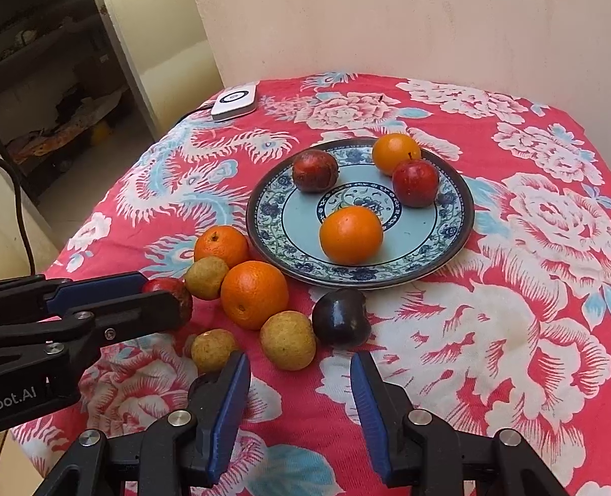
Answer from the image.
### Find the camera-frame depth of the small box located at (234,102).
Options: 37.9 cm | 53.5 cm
37.9 cm

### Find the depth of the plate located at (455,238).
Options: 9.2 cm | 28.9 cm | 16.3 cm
16.3 cm

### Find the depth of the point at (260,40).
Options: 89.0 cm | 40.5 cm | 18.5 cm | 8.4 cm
40.5 cm

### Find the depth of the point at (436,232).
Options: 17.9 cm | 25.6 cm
17.9 cm

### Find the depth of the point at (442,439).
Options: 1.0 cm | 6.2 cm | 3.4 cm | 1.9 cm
6.2 cm

